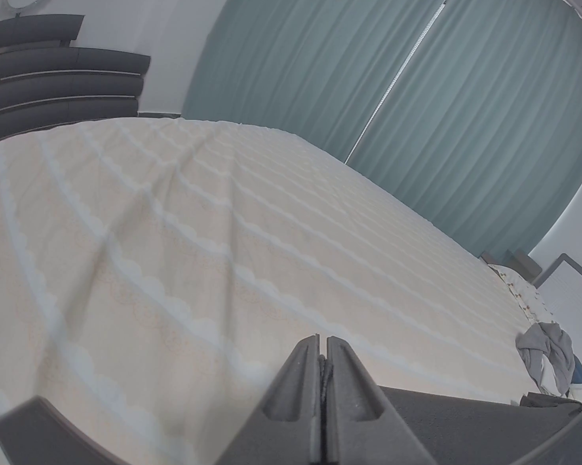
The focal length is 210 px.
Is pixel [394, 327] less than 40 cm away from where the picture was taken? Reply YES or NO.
YES
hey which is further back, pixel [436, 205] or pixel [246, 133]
Pixel [436, 205]
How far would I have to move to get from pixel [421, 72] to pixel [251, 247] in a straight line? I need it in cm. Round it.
157 cm
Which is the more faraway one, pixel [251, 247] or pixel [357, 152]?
Pixel [357, 152]
